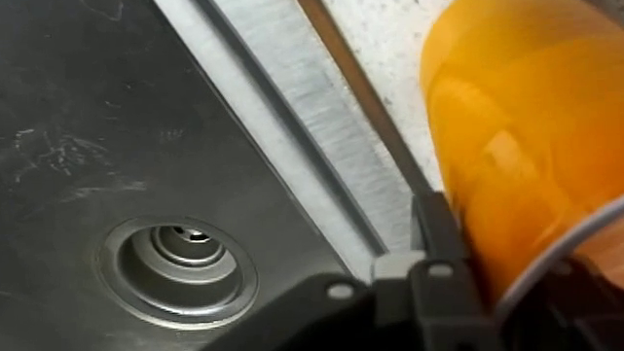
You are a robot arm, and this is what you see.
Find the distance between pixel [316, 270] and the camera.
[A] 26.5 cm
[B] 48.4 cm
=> B
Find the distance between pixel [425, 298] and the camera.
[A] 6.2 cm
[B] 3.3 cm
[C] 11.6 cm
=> C
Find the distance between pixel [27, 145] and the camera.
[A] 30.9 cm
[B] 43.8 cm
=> B
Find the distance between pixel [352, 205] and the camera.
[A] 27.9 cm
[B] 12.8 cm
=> A
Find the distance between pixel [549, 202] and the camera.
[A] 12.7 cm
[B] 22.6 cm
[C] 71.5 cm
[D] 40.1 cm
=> A
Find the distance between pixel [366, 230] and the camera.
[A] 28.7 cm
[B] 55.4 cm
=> A
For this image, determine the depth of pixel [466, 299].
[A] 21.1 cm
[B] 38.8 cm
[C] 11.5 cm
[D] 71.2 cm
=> C
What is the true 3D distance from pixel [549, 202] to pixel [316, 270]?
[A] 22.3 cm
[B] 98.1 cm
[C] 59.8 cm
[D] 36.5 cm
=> D
